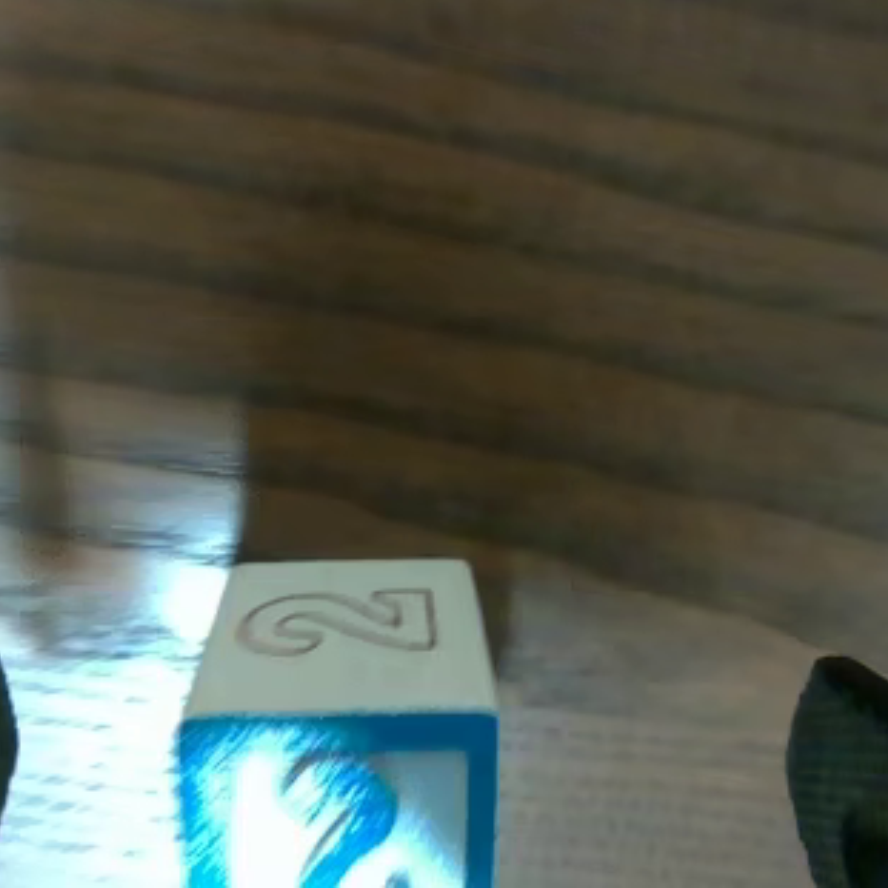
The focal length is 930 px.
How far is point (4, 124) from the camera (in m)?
0.098
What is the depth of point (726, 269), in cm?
10.3
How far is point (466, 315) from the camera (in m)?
0.104
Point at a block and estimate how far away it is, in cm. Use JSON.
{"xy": [338, 740], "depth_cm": 8.1}
